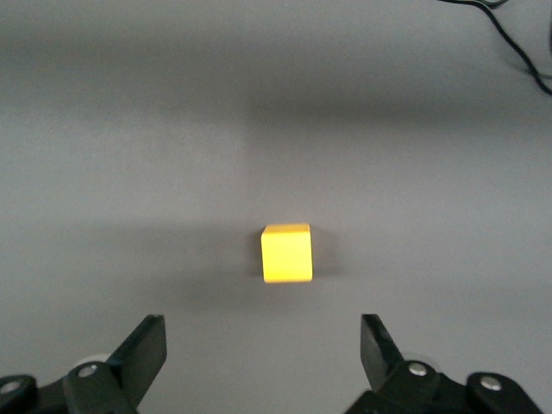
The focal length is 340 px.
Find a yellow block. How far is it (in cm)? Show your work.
Location: (285, 241)
Endpoints: (262, 254), (311, 252)
Apparent size = √((311 - 262)² + (254 - 252)²) = 49 px
Actual size ≈ 4.8 cm
Depth = focal length × actual size / apparent size = 340 × 4.8 / 49 = 33.3 cm
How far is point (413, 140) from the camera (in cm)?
36.2
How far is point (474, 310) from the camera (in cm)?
38.1
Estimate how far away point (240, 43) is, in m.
0.359
